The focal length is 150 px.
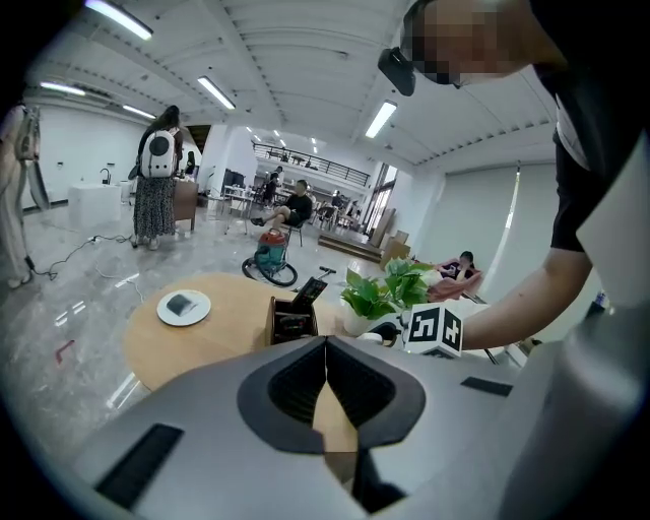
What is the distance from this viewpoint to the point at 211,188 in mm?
3665

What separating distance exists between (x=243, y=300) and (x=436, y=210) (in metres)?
3.92

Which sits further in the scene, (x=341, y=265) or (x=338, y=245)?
(x=338, y=245)

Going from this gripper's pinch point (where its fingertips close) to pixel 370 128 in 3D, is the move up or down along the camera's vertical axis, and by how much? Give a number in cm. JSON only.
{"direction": "up", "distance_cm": 247.0}

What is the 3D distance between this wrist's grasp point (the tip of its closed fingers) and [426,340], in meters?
0.16

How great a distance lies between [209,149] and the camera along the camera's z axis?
3325mm

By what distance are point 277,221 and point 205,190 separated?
11.624ft

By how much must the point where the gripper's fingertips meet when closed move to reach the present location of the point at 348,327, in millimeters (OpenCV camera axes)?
(77, 166, 382)

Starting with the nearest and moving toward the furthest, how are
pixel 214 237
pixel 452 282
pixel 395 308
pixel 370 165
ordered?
pixel 395 308, pixel 452 282, pixel 214 237, pixel 370 165

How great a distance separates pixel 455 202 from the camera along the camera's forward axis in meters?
2.40

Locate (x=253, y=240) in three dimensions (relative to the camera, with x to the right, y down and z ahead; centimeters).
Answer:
(-121.4, -38.7, 251.3)

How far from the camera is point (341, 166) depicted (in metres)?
4.55

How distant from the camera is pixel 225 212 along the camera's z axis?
148.38 inches

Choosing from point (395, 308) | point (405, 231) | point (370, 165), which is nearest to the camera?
point (395, 308)

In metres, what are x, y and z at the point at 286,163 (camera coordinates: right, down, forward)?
(-1.210, -3.290, 4.491)

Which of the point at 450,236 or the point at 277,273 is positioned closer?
the point at 277,273

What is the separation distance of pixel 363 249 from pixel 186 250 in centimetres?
359.7

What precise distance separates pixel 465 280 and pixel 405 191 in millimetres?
3334

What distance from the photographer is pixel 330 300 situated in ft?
5.12

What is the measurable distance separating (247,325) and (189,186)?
2449mm

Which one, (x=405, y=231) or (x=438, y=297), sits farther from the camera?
(x=405, y=231)

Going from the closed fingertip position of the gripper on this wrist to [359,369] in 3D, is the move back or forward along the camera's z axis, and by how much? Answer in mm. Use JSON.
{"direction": "back", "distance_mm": 38}

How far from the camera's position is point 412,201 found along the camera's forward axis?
11.560ft

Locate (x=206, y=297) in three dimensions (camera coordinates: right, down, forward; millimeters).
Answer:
(-361, 107, 403)

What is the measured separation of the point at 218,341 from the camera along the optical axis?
306 millimetres

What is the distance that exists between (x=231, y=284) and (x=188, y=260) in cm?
130.3

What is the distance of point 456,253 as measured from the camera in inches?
87.85
